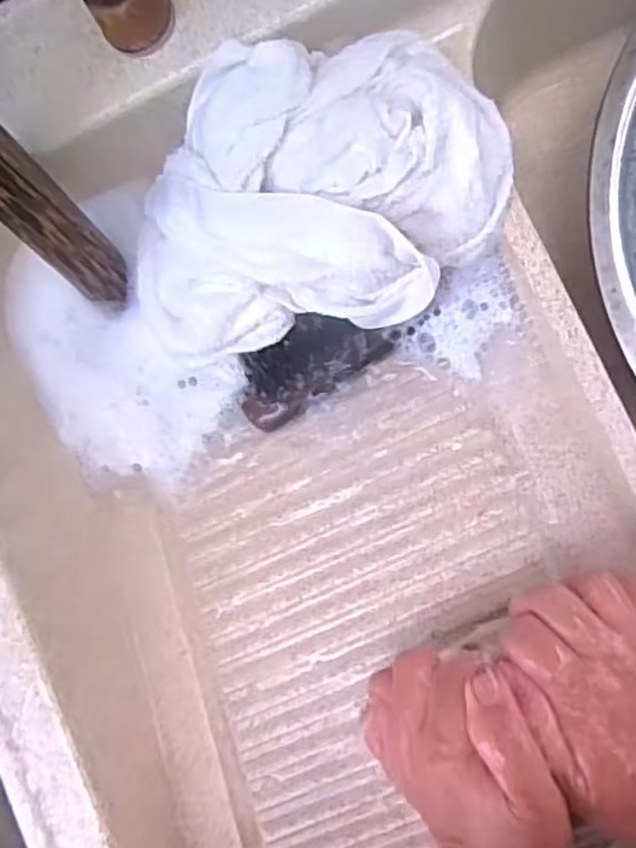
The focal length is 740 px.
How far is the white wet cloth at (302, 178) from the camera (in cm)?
41.4
